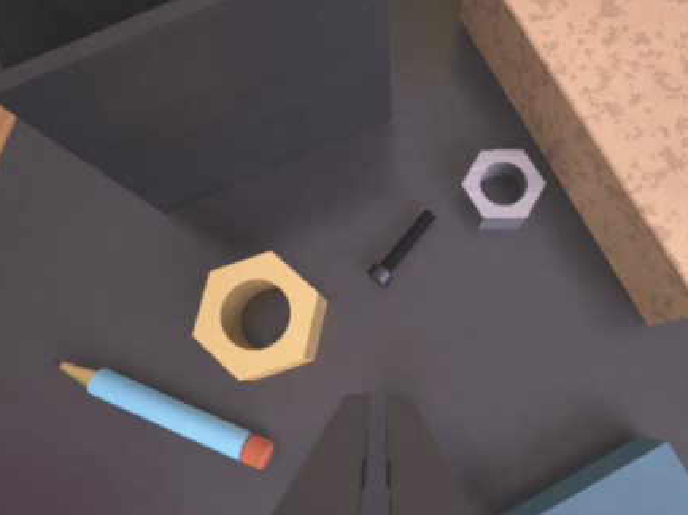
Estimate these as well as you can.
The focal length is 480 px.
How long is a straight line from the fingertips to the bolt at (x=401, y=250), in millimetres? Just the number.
81
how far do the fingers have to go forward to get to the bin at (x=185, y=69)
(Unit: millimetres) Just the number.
61
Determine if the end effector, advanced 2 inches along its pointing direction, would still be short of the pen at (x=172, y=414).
no
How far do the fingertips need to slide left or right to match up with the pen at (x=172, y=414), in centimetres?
7.2 to the left
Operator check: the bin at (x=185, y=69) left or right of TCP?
left
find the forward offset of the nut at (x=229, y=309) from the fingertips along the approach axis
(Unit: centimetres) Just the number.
6.2
